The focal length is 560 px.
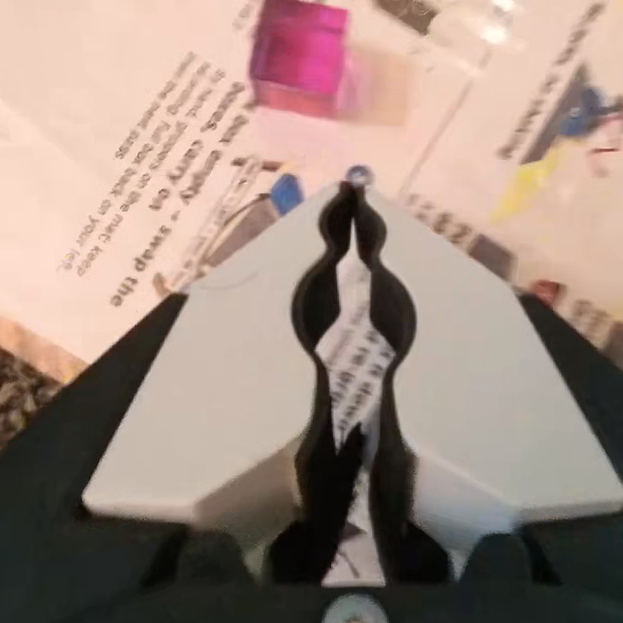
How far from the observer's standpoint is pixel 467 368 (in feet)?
0.268

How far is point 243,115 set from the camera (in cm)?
17.3

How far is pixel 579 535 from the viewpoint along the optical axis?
0.206 ft

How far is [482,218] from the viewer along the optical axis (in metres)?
0.174

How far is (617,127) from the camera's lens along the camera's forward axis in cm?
17.1

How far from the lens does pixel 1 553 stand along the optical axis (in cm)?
6.6

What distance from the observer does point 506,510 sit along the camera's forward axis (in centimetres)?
6.5

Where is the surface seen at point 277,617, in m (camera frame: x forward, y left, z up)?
(0.055, 0.002, -0.027)

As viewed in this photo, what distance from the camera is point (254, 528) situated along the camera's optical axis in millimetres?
72

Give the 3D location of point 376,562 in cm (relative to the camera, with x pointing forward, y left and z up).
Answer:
(17.8, -2.1, -7.3)

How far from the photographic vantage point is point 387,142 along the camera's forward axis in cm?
17.3
